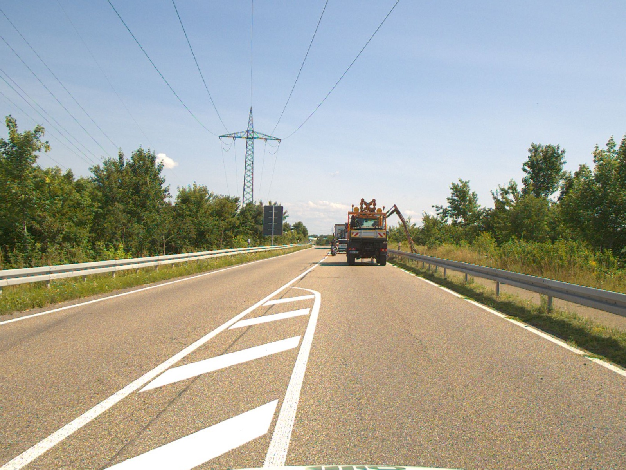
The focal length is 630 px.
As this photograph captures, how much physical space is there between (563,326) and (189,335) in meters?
6.18

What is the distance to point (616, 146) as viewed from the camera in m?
30.8

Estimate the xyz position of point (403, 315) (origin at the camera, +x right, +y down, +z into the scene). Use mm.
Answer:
(1796, 1520, 12522)

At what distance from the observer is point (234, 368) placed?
24.3 feet

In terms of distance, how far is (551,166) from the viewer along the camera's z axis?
54569 millimetres

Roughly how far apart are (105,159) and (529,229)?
1090 inches

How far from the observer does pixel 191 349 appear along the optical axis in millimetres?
8972

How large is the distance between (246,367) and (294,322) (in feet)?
12.6

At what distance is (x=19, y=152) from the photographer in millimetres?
23654

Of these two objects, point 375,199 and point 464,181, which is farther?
point 464,181

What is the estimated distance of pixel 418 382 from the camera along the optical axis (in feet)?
22.2

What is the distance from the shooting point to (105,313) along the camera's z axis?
12491mm

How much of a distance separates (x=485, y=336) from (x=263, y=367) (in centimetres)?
417

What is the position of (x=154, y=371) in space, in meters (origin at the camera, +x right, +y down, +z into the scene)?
(-1.79, 1.47, 7.17)

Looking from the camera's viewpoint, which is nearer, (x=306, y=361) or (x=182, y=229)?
(x=306, y=361)

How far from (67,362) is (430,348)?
15.8 ft

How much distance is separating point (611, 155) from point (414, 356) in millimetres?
27012

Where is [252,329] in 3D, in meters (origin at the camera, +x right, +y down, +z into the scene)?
(-1.00, 1.48, 10.44)

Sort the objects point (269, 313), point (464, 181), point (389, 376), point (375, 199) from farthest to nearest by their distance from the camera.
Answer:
point (464, 181) → point (375, 199) → point (269, 313) → point (389, 376)

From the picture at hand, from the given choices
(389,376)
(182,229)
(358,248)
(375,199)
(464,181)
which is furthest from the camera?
(464,181)

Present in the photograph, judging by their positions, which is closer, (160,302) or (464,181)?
(160,302)

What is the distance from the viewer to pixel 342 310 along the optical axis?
1334 centimetres

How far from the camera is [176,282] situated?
69.8ft
